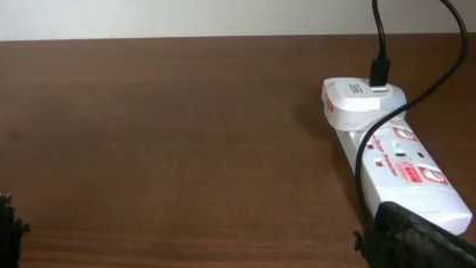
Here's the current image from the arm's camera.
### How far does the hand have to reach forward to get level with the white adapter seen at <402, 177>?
169 mm

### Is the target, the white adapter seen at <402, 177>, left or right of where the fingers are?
Right

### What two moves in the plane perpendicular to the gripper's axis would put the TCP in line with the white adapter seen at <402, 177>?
Right: 165 mm, down: 124 mm

